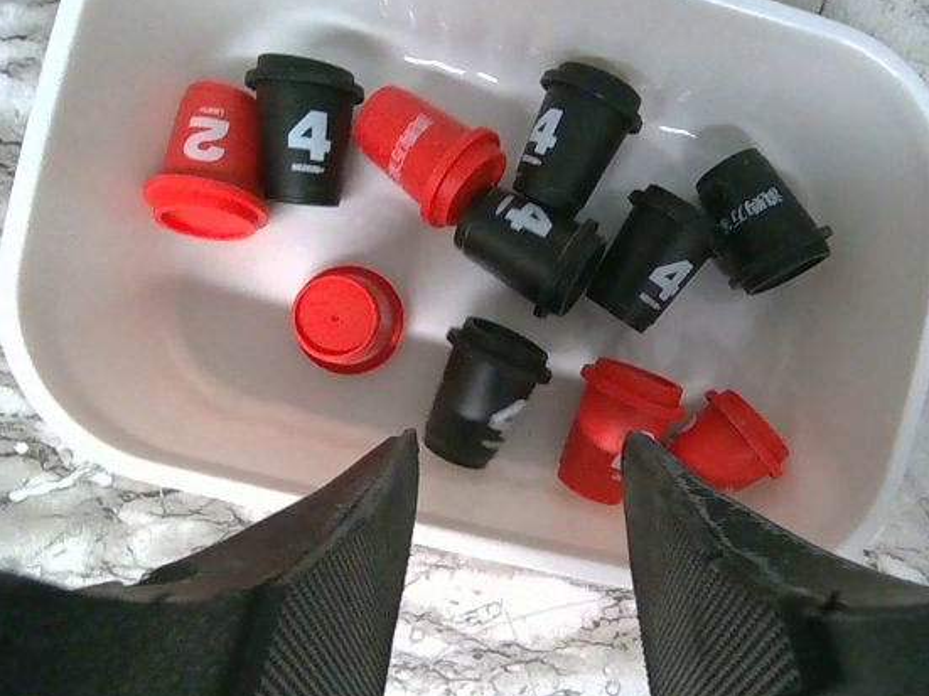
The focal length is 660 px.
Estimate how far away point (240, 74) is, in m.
0.221
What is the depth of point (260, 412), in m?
0.230
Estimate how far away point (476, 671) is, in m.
0.240
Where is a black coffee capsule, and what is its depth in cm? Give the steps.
Location: (767, 241)
Edges: (721, 162), (793, 277)
Size in pixels = √((793 - 721)² + (277 - 162)²) = 136 px
True size ≈ 4.5 cm
Distance = focal length × true size / size in pixels = 660 × 4.5 / 136 = 21.8 cm
